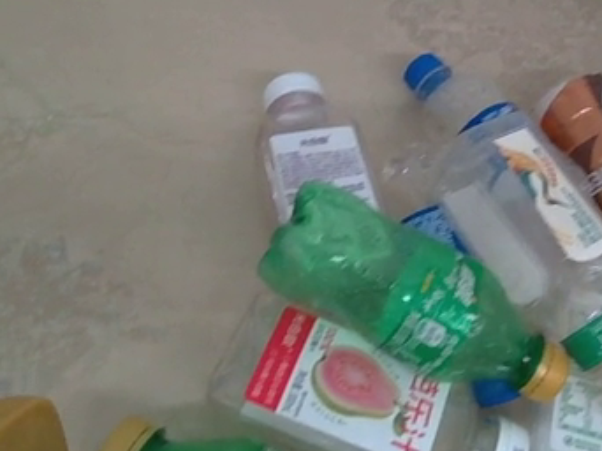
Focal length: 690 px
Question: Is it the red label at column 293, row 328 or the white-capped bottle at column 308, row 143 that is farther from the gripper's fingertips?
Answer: white-capped bottle

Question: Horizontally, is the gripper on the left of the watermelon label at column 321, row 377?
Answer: no

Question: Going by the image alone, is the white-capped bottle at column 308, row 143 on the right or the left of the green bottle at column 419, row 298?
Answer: left

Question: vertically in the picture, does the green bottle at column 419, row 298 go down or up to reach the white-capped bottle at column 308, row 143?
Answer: up

